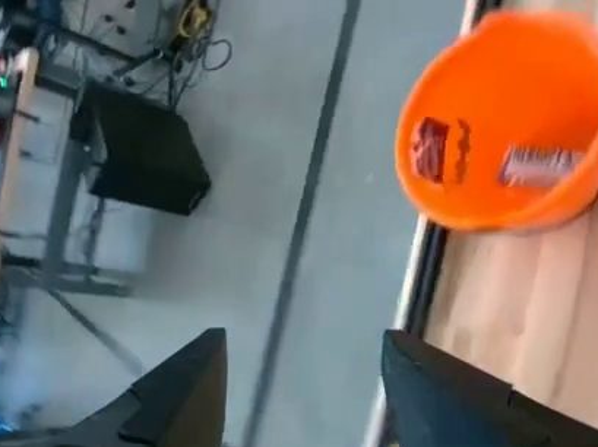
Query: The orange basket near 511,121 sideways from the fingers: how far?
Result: Roughly 224 mm to the right for the orange basket near 511,121.
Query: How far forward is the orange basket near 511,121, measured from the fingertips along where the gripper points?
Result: That'd be 373 mm.
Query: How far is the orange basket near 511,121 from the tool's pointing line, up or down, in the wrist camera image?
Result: That's 33 mm up, gripper frame.
